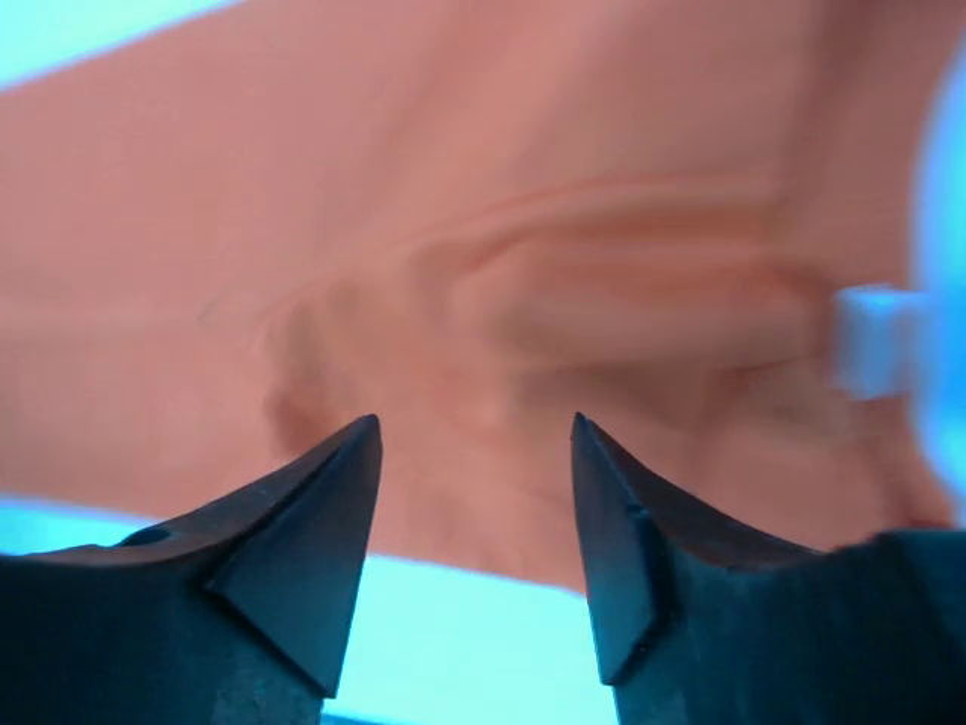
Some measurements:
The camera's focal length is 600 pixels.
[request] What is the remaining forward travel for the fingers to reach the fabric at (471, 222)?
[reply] 7.0 cm.
